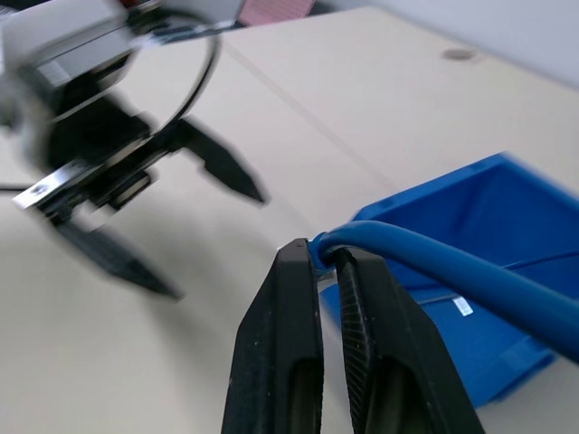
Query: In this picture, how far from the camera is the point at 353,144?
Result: ~0.411 meters.
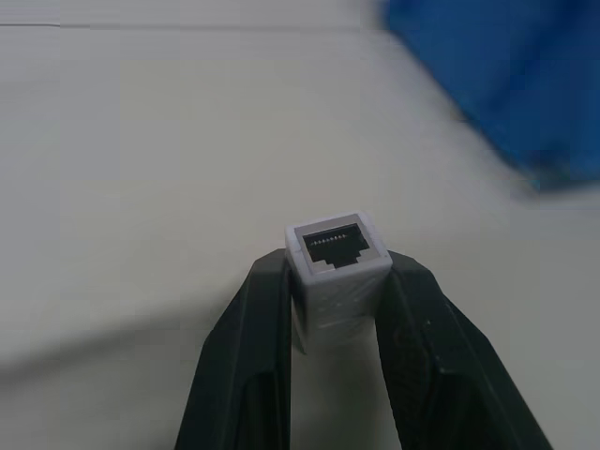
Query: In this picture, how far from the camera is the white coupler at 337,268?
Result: ~0.079 meters.
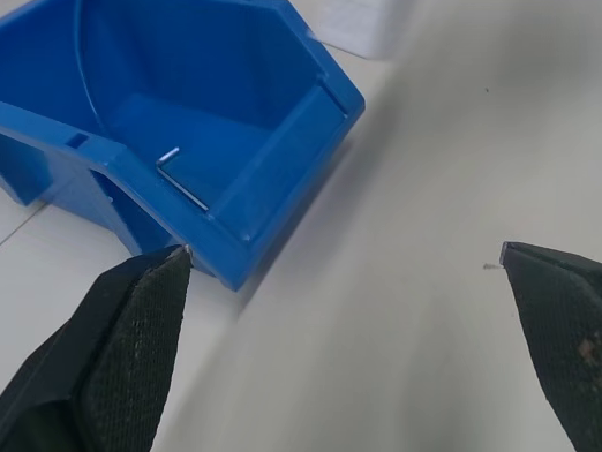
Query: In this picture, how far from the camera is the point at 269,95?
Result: ~0.246 meters.
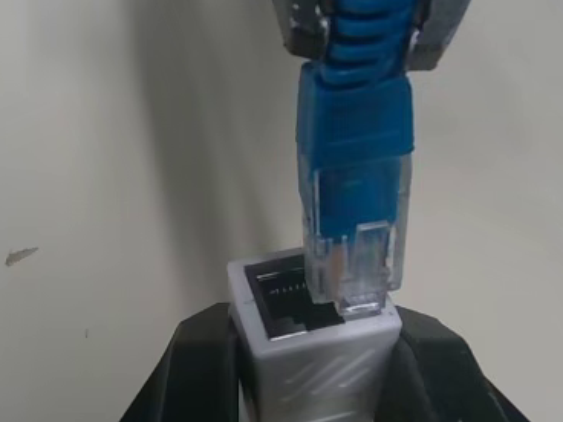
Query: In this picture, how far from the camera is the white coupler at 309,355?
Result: ~0.078 meters.
